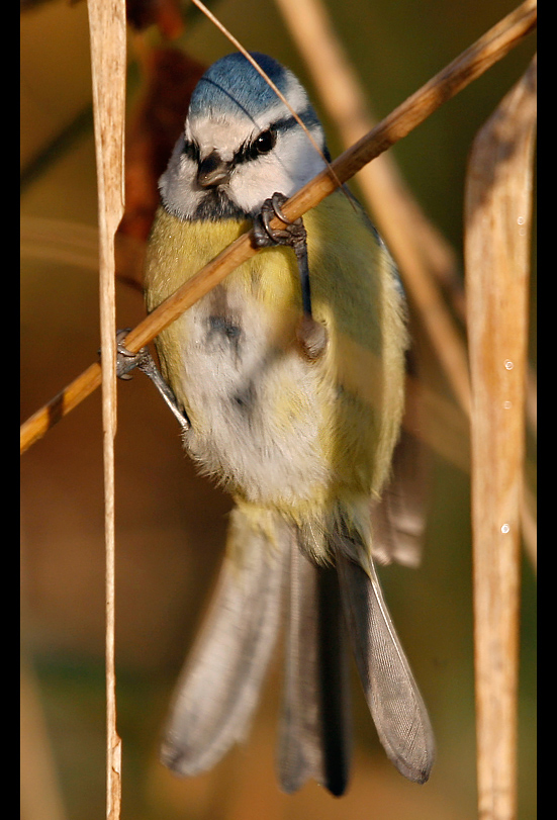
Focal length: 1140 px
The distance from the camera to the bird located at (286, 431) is 173 millimetres.
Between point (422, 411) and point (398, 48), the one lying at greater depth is point (398, 48).
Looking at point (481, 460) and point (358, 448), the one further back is point (358, 448).
